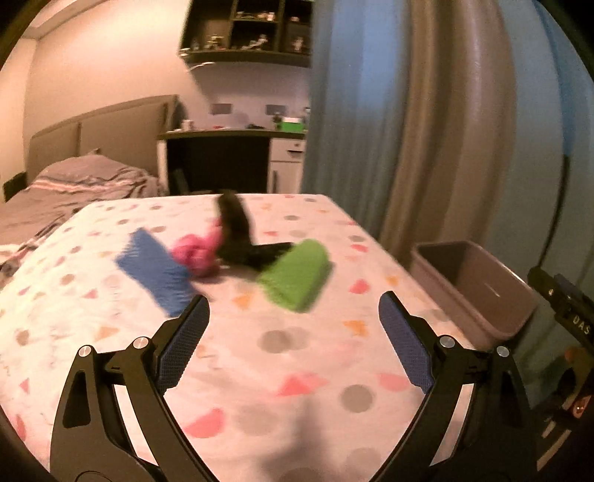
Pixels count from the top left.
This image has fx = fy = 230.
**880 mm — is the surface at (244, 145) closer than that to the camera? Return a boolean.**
false

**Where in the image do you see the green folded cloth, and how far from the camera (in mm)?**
(299, 274), 273 mm

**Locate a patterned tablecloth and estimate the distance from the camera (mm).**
(282, 356), 197 mm

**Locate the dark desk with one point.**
(223, 156)

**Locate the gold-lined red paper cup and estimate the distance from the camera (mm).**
I'd need a view that shows the gold-lined red paper cup, and this one doesn't.

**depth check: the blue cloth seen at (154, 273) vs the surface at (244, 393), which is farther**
Checking the blue cloth seen at (154, 273) against the surface at (244, 393), the farther from the camera turns out to be the blue cloth seen at (154, 273).

